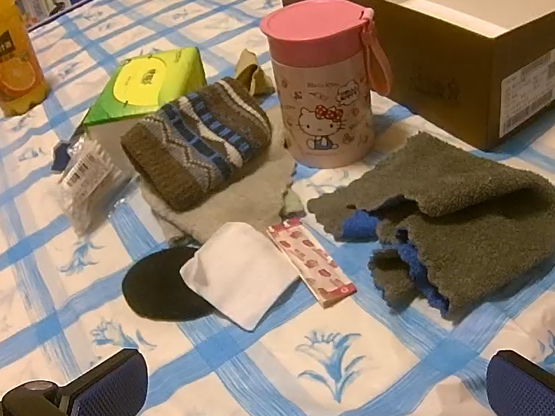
Which way do you tap the brown knitted hat, left or right in this view, to close the gap between it and the pink-lidded Hello Kitty cup?
Right.
Sorting by position in the frame with the highest in the image listed first, which of the brown knitted hat or the pink-lidded Hello Kitty cup comes first?
The pink-lidded Hello Kitty cup.
If I exchange the positions of the pink-lidded Hello Kitty cup and the brown knitted hat, which way does the brown knitted hat travel in this photo, left or right?
Right.
Ranked by vertical place in the image, with rank 1 nearest the top edge, which of the brown knitted hat or the pink-lidded Hello Kitty cup has the higher-numbered rank?
The brown knitted hat.
